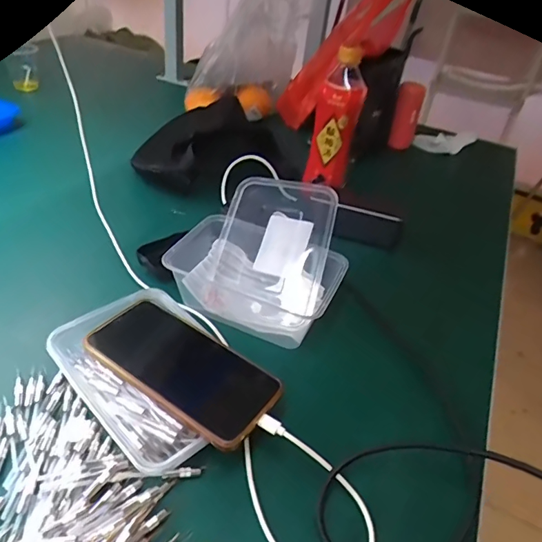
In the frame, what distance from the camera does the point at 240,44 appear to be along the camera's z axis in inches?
33.78

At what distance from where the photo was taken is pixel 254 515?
0.34 metres

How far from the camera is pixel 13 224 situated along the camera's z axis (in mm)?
606

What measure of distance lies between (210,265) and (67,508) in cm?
28.5

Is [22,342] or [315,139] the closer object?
[22,342]

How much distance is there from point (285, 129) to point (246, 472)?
796 mm

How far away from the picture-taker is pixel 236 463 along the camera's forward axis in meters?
0.37

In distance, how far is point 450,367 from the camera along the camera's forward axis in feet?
2.07

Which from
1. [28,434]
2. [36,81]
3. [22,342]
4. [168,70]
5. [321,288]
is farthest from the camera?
[168,70]

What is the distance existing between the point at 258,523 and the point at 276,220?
310 millimetres

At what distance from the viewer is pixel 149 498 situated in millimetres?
332

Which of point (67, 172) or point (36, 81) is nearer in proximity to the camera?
point (67, 172)

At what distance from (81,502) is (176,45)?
106.8 cm

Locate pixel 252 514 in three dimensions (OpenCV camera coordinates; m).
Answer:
(-0.014, 0.177, 0.342)

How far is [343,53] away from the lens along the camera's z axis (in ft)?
2.17

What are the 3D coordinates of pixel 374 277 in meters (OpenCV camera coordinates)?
(0.167, 0.011, 0.756)

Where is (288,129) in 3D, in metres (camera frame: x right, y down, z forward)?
(0.038, -0.303, 1.006)

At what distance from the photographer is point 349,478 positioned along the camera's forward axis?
35.8 centimetres

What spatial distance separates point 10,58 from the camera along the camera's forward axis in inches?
39.34

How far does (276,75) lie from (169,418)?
77.7 centimetres

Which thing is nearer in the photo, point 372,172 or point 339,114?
point 339,114

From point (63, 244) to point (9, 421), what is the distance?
248 mm

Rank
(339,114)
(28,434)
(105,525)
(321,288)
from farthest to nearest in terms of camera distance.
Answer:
(339,114) > (321,288) > (28,434) > (105,525)
